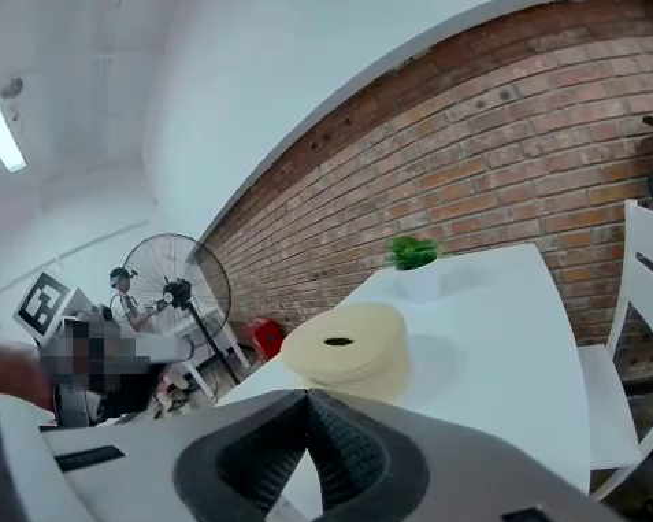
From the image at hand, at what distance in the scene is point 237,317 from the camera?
2.273m

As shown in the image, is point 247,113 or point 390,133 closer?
point 390,133

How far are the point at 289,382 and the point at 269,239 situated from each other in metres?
1.108

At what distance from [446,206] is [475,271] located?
277 millimetres

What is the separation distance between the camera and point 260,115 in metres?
0.866

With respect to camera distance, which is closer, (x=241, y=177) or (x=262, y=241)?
(x=241, y=177)

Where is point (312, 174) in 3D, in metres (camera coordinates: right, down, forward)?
(-0.061, -0.418, 0.985)

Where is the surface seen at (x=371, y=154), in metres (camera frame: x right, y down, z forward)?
(0.180, -0.422, 0.789)

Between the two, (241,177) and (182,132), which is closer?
(241,177)

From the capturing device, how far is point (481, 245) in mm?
655

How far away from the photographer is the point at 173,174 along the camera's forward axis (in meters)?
1.715

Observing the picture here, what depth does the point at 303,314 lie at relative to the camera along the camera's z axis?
1424 millimetres

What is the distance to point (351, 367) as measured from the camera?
0.236 m

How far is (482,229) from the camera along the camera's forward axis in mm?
638

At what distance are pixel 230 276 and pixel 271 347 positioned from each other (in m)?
0.880

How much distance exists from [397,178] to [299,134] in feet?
1.519

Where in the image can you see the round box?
[347,347]

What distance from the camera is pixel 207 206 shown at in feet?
4.813
